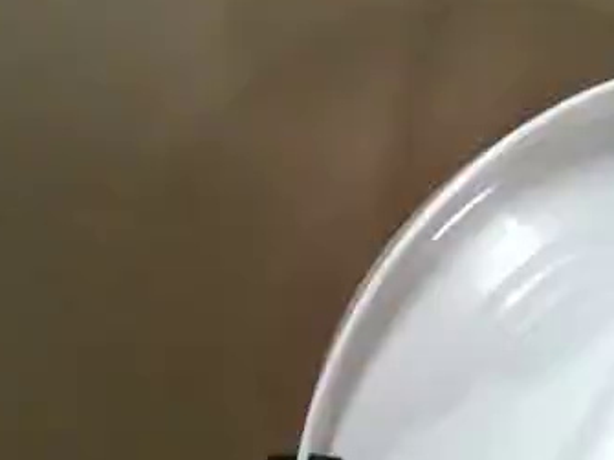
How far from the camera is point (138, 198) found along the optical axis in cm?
17.2

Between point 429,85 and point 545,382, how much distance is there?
0.252ft

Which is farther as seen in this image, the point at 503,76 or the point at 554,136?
the point at 503,76

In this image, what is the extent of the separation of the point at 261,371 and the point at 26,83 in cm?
8.9

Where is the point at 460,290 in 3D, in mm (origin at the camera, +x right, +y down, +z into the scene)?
(34, 13, 156)

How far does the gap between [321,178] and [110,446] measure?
88 mm

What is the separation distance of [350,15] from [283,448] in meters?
0.113

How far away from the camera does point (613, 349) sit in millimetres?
164

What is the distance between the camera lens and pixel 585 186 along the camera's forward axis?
15.4 centimetres

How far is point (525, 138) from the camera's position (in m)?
0.147

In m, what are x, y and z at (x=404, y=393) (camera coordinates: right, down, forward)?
(0.022, 0.037, 0.157)

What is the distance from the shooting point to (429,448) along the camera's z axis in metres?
0.160

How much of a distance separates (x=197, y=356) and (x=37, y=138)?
0.212ft

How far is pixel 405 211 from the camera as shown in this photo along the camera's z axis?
0.599 feet

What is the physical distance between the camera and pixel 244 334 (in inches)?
7.20

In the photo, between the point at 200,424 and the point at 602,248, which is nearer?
the point at 602,248

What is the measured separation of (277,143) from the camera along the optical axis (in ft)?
0.569

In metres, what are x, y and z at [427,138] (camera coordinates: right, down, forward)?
(0.031, -0.023, 0.179)

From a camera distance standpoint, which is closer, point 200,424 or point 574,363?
point 574,363

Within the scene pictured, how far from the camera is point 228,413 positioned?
187 mm
